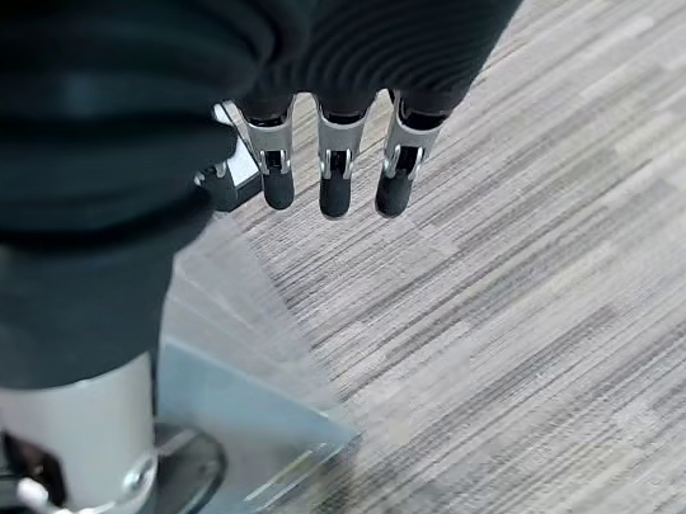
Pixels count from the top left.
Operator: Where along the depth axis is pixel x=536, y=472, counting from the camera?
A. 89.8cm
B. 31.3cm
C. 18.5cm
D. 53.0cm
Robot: D
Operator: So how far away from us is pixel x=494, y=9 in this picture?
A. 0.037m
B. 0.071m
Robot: B
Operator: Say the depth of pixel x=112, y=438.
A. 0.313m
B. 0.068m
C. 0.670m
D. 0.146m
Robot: B
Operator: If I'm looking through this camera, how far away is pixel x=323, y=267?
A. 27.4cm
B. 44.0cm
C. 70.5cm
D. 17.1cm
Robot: C
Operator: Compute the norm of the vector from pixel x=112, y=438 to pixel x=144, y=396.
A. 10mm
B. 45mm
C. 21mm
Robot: A
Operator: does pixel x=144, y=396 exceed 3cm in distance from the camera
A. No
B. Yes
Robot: B
